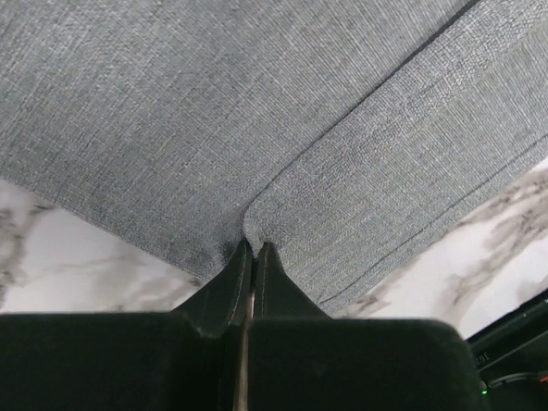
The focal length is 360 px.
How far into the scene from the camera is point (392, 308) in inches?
7.48

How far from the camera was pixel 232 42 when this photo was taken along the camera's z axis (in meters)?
0.110

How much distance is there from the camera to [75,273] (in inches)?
5.69

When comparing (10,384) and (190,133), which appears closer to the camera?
(10,384)

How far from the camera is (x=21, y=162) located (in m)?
0.118

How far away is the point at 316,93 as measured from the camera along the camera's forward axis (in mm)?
123

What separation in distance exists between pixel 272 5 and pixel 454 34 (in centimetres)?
6.2

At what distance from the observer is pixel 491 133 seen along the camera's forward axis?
141mm

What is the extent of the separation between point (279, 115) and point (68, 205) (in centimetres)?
8.1

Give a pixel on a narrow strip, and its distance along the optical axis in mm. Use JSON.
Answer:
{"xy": [420, 164], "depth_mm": 144}

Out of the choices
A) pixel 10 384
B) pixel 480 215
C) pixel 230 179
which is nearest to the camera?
pixel 10 384

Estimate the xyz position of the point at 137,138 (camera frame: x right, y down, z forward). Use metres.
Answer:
(-0.046, -0.022, 0.121)

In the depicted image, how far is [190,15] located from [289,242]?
92mm

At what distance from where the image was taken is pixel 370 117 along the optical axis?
0.130 meters

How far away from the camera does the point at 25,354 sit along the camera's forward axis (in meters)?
0.031

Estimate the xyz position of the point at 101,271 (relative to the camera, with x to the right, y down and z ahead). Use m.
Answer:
(-0.070, 0.027, 0.146)

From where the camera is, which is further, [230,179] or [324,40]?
[230,179]

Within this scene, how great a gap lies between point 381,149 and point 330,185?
24mm
